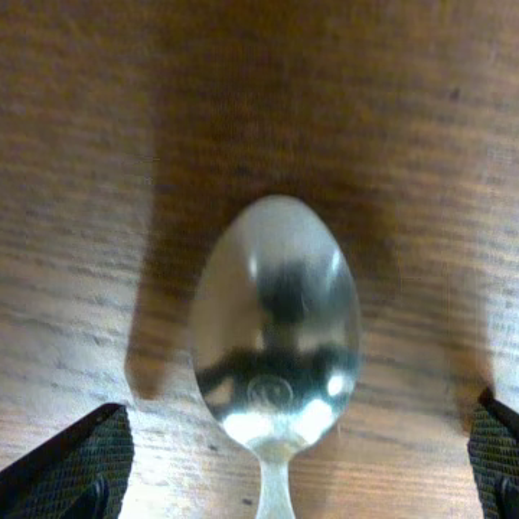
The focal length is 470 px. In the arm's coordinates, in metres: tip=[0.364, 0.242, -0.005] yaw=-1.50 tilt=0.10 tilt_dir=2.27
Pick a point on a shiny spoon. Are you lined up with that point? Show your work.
Shiny spoon: at (276, 309)
Where the gripper would land: (299, 426)
Offset right in the picture ≈ -0.004 m
Offset up in the picture ≈ 0.034 m
Picture right, in the arm's axes = (cos(yaw), sin(yaw)) = (cos(-1.50), sin(-1.50)) = (0.071, -0.997)
Picture up, in the arm's axes = (-sin(yaw), cos(yaw)) = (0.997, 0.071)
Move = offset right × picture right + offset up × picture up = -0.004 × (0.071, -0.997) + 0.034 × (0.997, 0.071) = (0.034, 0.006) m
New position = tip + move = (0.364, 0.242) + (0.034, 0.006) = (0.398, 0.248) m
Length of the move = √(0.034² + 0.006²) = 0.035 m
Lined up (within 0.02 m)? 0.035 ≥ 0.02, so no
